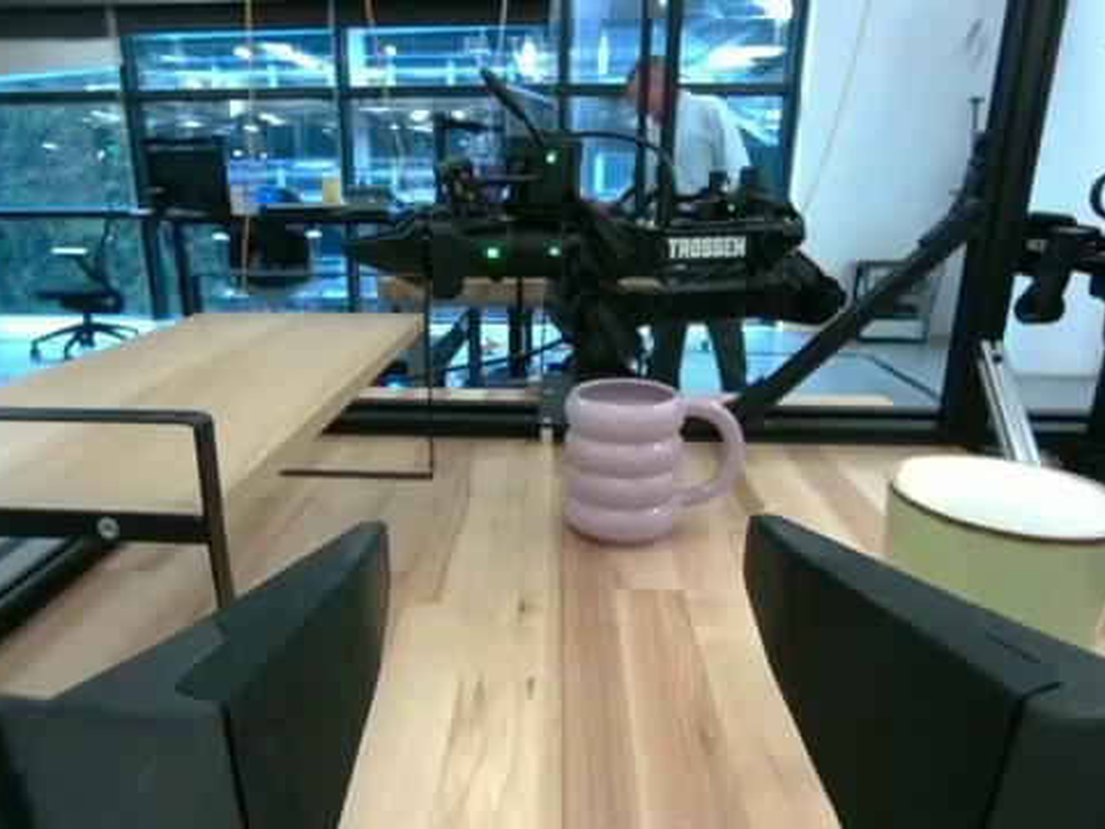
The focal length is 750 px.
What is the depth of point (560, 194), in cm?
68.7
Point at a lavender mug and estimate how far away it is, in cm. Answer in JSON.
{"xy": [629, 496], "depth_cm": 53.2}
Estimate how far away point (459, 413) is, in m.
0.821
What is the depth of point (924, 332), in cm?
456.8
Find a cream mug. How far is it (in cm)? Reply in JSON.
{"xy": [1007, 530], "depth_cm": 30.3}
